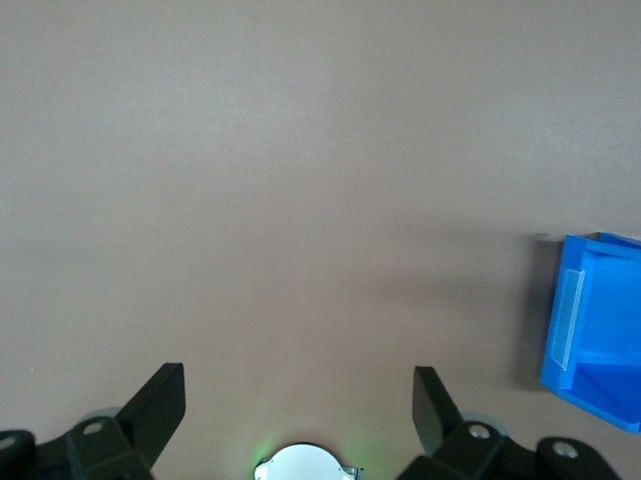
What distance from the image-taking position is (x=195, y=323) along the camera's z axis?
0.68 m

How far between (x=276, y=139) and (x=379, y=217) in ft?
0.66

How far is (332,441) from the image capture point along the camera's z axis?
0.71 metres

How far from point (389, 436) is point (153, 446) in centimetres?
65.7

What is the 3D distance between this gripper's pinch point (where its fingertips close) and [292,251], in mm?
480

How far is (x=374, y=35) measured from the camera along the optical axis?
22.14 inches

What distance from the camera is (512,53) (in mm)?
556

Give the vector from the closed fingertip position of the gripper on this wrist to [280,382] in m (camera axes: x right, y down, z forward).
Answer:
(-0.065, 0.184, 0.526)

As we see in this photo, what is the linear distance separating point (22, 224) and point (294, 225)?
1.565ft

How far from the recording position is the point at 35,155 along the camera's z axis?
2.102ft

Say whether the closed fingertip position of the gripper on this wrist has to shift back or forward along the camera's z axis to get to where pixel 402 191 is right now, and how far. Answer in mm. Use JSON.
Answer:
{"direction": "forward", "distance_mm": 442}

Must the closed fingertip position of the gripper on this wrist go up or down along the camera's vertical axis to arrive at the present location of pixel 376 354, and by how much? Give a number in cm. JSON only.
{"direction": "down", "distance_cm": 12.7}

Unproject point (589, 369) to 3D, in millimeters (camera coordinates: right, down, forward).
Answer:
(432, 204, 625)

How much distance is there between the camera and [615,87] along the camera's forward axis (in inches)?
21.84

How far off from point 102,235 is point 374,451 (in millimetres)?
615

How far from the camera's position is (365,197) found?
0.61 meters

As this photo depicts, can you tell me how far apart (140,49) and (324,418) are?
2.249 ft

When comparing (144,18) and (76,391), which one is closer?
(144,18)

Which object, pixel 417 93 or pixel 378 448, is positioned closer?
pixel 417 93

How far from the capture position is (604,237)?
0.58 metres

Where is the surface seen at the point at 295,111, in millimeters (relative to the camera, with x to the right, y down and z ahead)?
(-42, -204, 593)

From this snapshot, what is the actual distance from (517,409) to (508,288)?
0.22m

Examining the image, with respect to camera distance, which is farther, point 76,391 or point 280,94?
point 76,391

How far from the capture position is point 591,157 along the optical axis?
1.883 feet

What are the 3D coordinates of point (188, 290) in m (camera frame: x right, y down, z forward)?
(-0.232, 0.080, 0.669)
